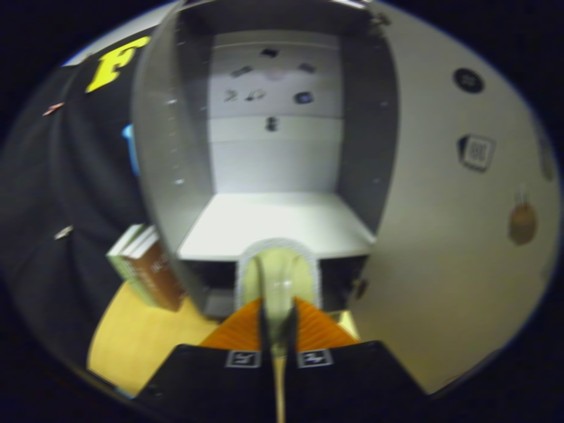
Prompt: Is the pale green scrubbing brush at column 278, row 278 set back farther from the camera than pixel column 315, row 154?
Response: No.

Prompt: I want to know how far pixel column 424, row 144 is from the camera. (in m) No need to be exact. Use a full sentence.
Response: In camera coordinates, pixel column 424, row 144 has a depth of 0.17 m.

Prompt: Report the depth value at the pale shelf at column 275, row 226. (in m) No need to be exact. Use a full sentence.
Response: The range from the camera to the pale shelf at column 275, row 226 is 0.39 m.

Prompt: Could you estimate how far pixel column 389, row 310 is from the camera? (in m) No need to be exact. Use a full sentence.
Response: The photo places pixel column 389, row 310 at a depth of 0.24 m.

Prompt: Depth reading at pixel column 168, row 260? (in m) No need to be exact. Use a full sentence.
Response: From the lens, pixel column 168, row 260 is about 0.28 m away.

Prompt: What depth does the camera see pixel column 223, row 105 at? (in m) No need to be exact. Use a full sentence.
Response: The photo places pixel column 223, row 105 at a depth of 0.42 m.

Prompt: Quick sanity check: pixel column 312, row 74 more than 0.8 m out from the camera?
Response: No.

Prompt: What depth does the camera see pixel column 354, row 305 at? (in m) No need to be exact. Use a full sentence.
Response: The estimated depth of pixel column 354, row 305 from the camera is 0.36 m.

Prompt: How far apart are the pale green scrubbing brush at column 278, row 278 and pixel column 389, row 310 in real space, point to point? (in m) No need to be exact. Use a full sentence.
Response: As the crow flies, the pale green scrubbing brush at column 278, row 278 to pixel column 389, row 310 is 0.23 m.

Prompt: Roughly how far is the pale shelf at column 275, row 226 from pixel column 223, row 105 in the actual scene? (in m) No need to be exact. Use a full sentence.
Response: The estimated distance from pixel column 223, row 105 to the pale shelf at column 275, row 226 is 0.38 m.

